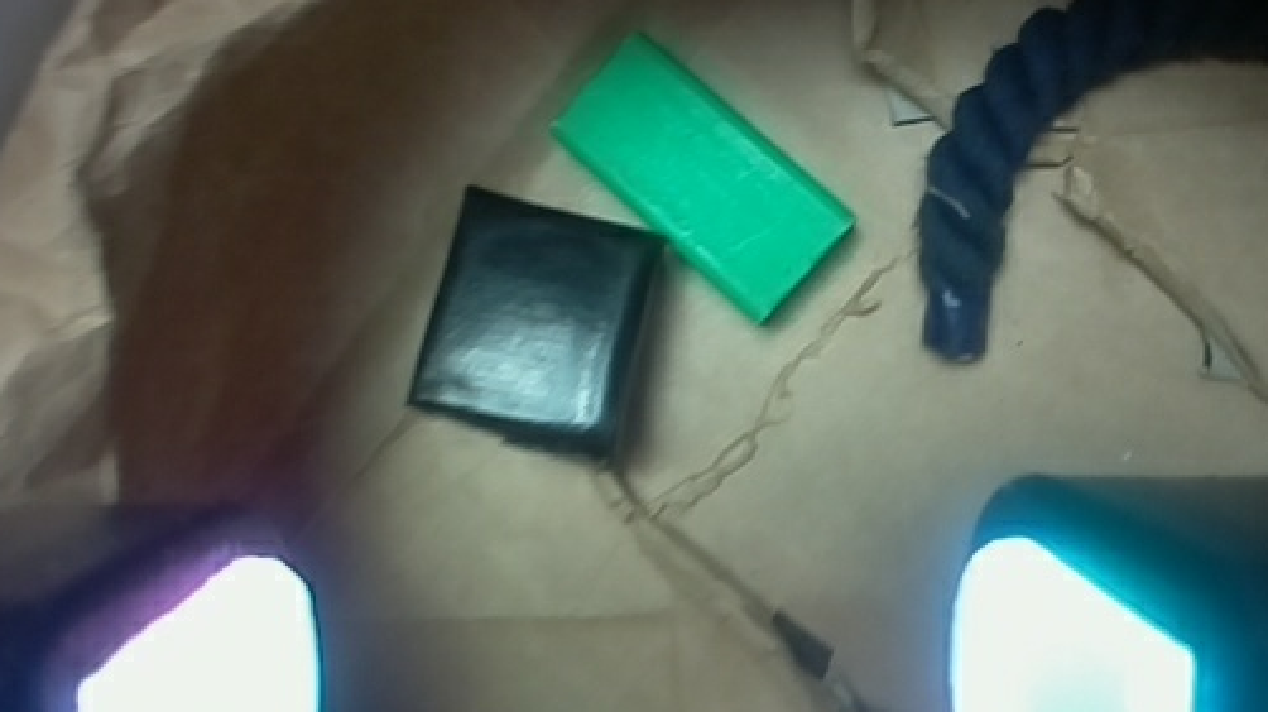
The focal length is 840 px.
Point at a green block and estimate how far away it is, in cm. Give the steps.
Pixel: (748, 218)
Opposite edges: (595, 77), (809, 273)
Size in the image = √((809 − 595)² + (273 − 77)²) = 290 px
Physical size ≈ 6.0 cm
Distance = focal length × physical size ÷ size in the image = 840 × 6.0 ÷ 290 = 17.4 cm
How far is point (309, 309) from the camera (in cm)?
17.8
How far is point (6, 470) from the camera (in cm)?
10.5
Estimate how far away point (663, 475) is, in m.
0.175
